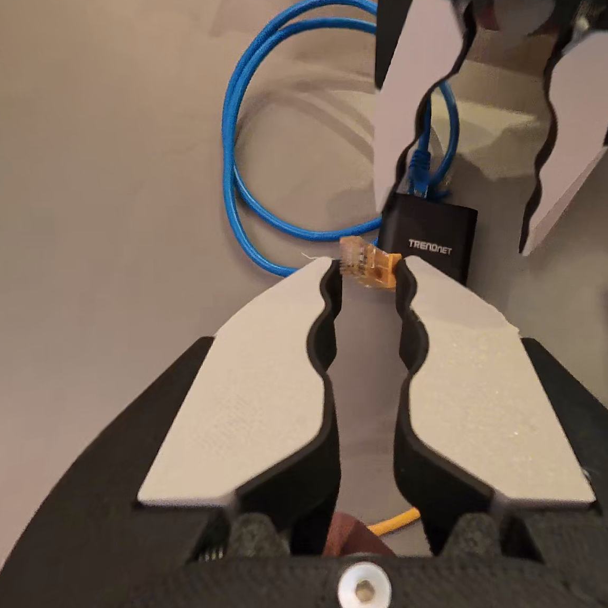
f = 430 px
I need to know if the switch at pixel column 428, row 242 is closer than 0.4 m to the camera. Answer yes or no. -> yes
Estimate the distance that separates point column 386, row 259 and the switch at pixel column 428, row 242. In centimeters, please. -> approximately 9.9 cm
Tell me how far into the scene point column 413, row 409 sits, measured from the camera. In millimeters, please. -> approximately 74 mm
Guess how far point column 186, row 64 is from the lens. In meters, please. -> approximately 0.293 m
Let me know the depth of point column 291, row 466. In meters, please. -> approximately 0.068 m
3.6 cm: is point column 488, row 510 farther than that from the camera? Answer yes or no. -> yes
